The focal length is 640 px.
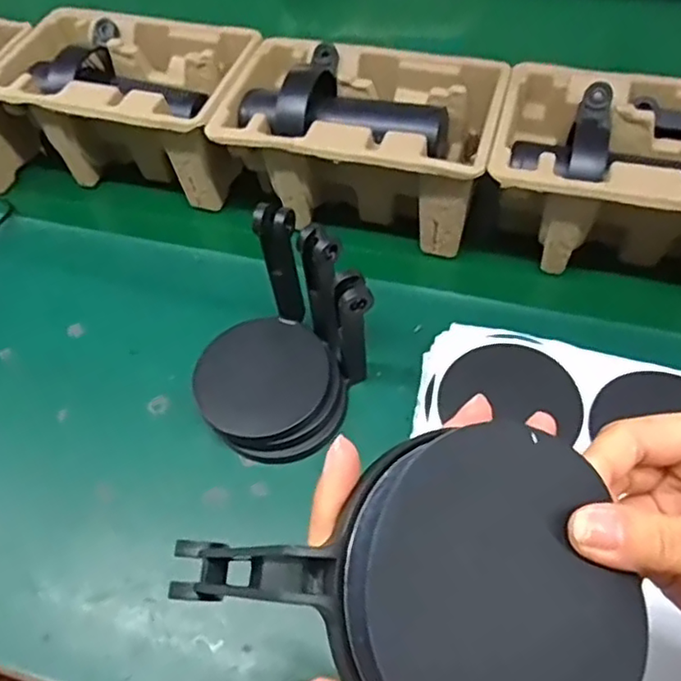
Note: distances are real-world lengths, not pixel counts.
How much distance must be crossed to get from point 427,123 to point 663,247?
0.717ft

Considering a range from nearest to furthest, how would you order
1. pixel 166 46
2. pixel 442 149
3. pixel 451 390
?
1. pixel 451 390
2. pixel 442 149
3. pixel 166 46

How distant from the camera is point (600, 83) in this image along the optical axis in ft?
1.638

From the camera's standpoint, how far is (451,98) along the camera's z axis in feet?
1.714

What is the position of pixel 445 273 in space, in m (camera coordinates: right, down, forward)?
(0.092, -0.058, 0.554)

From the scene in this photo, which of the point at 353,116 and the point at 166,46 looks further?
the point at 166,46

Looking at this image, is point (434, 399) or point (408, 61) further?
point (408, 61)

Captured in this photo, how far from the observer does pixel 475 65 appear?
53.5 centimetres

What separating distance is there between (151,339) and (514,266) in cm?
31.5

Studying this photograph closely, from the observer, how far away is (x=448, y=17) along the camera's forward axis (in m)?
0.896

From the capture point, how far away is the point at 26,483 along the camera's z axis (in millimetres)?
465

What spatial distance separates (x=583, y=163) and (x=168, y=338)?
35.4cm

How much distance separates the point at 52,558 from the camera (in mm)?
432

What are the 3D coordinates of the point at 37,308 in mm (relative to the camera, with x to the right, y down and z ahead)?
(-259, -28, 544)

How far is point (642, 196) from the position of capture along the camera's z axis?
1.438ft

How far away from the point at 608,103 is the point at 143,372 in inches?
16.64

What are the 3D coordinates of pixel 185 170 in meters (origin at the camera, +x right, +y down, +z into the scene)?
(-0.140, -0.153, 0.572)

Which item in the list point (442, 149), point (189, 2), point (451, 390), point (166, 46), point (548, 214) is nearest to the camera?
point (451, 390)

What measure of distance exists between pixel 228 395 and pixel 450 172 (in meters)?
0.231

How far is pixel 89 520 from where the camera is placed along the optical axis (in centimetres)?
44.8

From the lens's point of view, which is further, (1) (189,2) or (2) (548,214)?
(1) (189,2)

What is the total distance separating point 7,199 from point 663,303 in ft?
2.042

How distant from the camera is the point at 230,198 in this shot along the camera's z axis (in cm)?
60.6
